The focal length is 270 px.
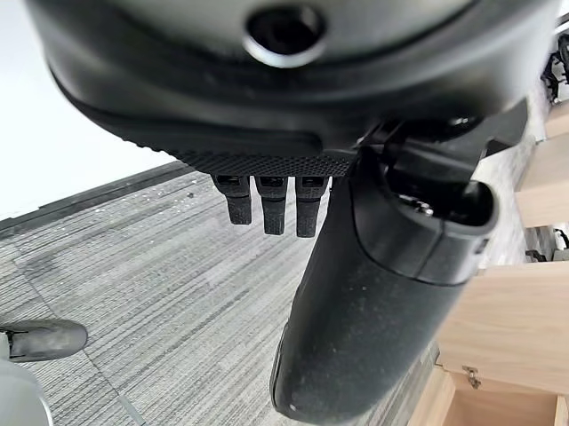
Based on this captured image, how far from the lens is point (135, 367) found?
52.1 cm

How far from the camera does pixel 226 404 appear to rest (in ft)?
1.990

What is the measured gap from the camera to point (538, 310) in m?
0.939

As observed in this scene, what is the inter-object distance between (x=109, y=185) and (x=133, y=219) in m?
0.078

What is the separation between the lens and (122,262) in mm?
534

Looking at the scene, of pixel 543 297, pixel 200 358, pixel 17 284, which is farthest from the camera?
pixel 543 297

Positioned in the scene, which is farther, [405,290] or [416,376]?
[416,376]

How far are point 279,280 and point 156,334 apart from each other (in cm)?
31.3

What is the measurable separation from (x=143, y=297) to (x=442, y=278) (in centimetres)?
60.8

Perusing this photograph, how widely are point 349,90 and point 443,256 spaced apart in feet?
0.128

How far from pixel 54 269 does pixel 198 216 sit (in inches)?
10.63

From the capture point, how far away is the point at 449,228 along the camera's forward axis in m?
0.056

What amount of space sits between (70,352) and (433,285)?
0.629m

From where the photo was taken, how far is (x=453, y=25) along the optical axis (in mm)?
44

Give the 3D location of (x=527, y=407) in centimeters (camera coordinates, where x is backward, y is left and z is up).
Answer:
(-97.7, -85.7, -69.0)

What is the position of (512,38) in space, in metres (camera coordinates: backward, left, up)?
(-0.045, -0.036, 0.031)

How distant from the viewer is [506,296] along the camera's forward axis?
39.79 inches

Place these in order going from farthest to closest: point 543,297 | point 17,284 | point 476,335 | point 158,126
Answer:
point 476,335, point 543,297, point 17,284, point 158,126

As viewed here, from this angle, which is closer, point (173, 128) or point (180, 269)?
point (173, 128)

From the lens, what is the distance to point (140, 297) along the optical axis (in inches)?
21.35

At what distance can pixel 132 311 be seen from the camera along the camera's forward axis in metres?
0.531

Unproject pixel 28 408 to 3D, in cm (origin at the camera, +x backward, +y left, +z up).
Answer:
(-24.6, 25.2, -17.7)
